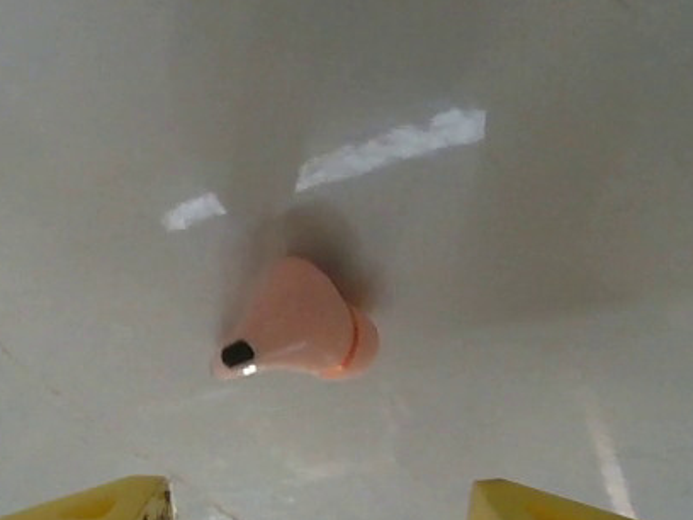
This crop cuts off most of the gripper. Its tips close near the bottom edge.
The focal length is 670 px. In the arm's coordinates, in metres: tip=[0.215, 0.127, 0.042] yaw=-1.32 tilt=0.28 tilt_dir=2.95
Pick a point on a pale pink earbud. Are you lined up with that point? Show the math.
Pale pink earbud: at (301, 328)
Going straight down, the gripper lands at: (340, 358)
Error right in the image ≈ -0.005 m
Error up in the image ≈ 0.019 m
Image right, in the arm's axes = (cos(yaw), sin(yaw)) = (cos(-1.32), sin(-1.32)) = (0.248, -0.969)
Image up, in the arm's axes = (-sin(yaw), cos(yaw)) = (0.969, 0.248)
Move = error right × image right + error up × image up = -0.005 × (0.248, -0.969) + 0.019 × (0.969, 0.248) = (0.017, 0.010) m
Goal = tip + move = (0.215, 0.127) + (0.017, 0.010) = (0.232, 0.137) m
Length of the move = √(0.017² + 0.010²) = 0.01972 m
Lined up (within 0.02 m)? 0.01972 < 0.02, so yes
